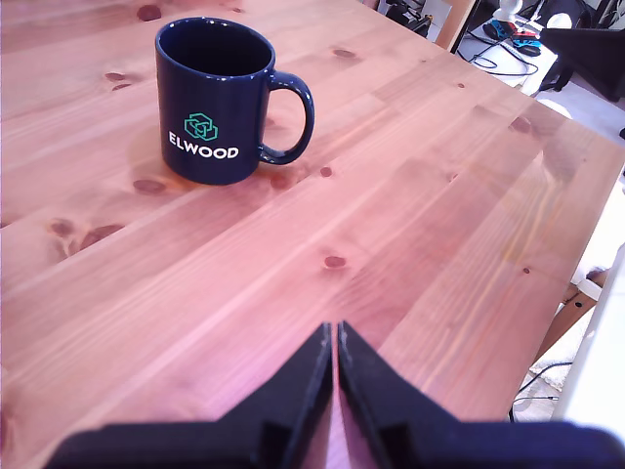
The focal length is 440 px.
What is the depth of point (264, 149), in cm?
37.3
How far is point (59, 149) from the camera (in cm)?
34.5
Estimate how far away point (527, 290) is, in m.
0.36
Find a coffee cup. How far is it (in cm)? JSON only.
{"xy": [217, 103], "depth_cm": 30.1}
